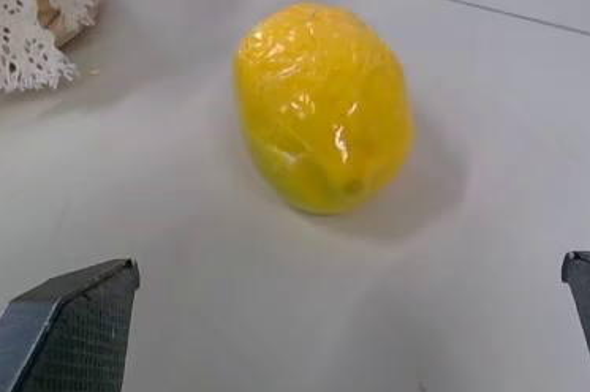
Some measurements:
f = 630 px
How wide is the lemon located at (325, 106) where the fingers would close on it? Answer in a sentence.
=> The physical width of the lemon located at (325, 106) comes out to 50 millimetres.
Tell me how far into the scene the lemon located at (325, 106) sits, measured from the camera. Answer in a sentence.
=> Relative to the camera, the lemon located at (325, 106) sits at a depth of 172 millimetres.
